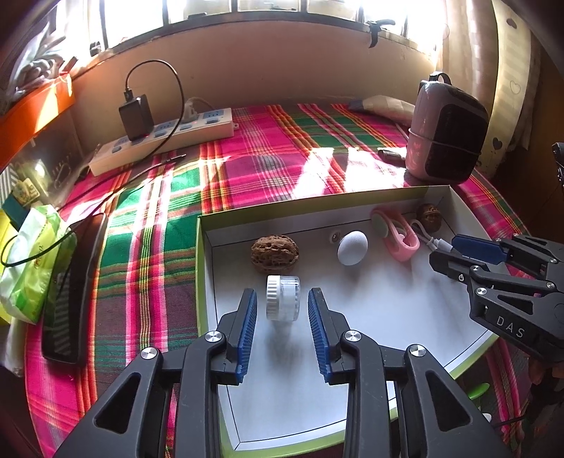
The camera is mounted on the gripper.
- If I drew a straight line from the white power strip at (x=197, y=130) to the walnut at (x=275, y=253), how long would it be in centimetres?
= 24.0
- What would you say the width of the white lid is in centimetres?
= 1.9
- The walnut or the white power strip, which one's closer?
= walnut
